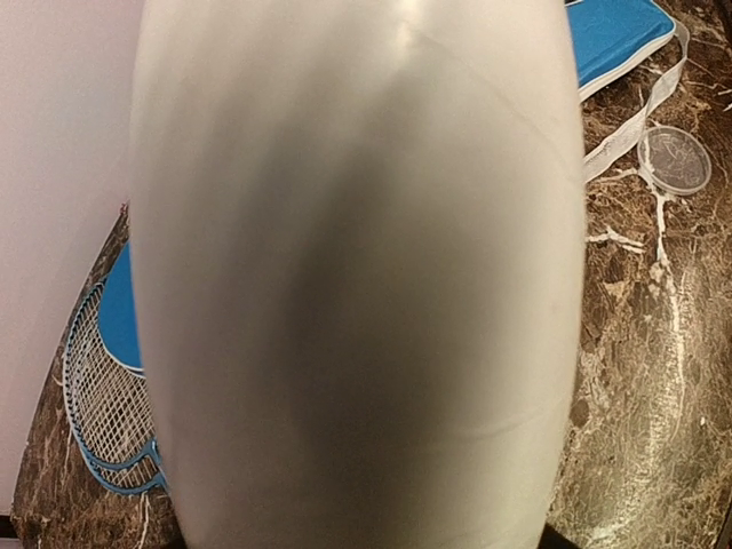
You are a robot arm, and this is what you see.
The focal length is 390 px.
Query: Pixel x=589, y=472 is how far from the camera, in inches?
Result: 7.2 inches
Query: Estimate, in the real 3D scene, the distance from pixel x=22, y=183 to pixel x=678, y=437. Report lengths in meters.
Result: 0.700 meters
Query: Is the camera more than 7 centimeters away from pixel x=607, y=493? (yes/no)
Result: yes
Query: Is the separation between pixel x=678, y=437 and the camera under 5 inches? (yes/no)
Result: no
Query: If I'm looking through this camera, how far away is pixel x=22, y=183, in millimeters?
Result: 374 millimeters
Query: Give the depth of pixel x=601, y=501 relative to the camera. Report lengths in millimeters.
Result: 173 millimeters
